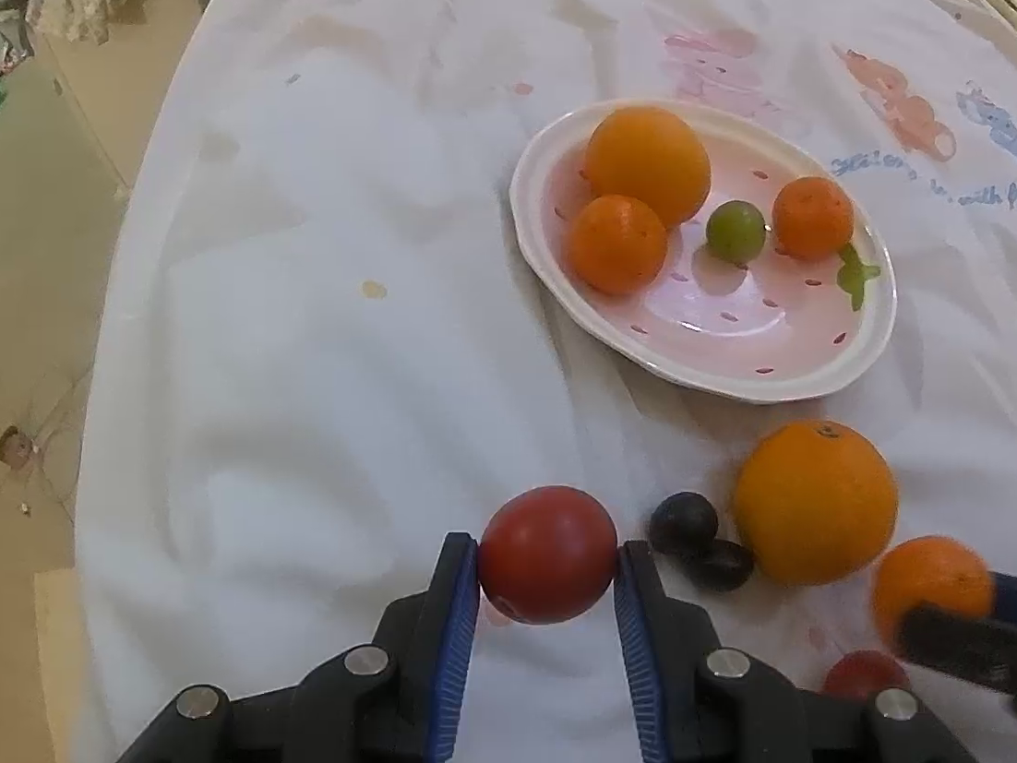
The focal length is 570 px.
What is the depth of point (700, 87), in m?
0.331
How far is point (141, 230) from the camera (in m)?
0.244
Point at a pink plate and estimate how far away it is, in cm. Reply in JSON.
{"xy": [773, 328], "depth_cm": 25.7}
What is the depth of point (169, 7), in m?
0.449
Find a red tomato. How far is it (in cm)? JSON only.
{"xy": [548, 550], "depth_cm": 11.0}
